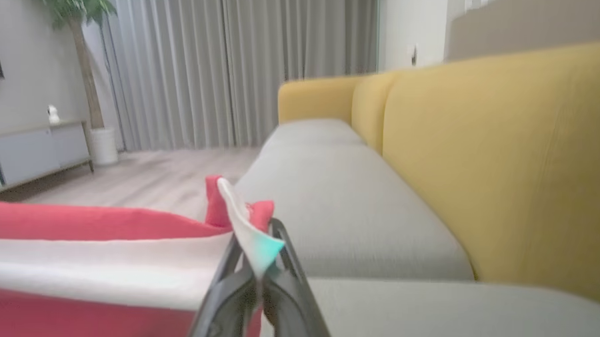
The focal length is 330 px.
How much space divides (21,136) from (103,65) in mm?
2030

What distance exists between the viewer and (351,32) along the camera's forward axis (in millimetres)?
3677

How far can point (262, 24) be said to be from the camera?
3660 mm

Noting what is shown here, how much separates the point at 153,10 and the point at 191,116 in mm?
1202

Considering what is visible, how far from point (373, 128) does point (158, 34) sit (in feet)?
10.09

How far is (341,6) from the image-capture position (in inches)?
142.38

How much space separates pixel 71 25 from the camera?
9.634 feet

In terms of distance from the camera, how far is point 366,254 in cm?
62.1

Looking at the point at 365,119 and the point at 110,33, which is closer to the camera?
the point at 365,119

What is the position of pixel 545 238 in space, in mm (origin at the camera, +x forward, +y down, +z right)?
(543, 111, 379)

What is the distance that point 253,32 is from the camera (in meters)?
3.68

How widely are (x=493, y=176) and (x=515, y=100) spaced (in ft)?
0.43

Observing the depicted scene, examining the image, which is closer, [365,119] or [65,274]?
[65,274]

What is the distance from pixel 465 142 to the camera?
743 mm

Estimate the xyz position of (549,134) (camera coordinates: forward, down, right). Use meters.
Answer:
(0.526, -0.048, 0.362)

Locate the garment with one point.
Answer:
[2,296]

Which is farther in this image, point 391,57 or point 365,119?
point 391,57

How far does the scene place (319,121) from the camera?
8.663ft
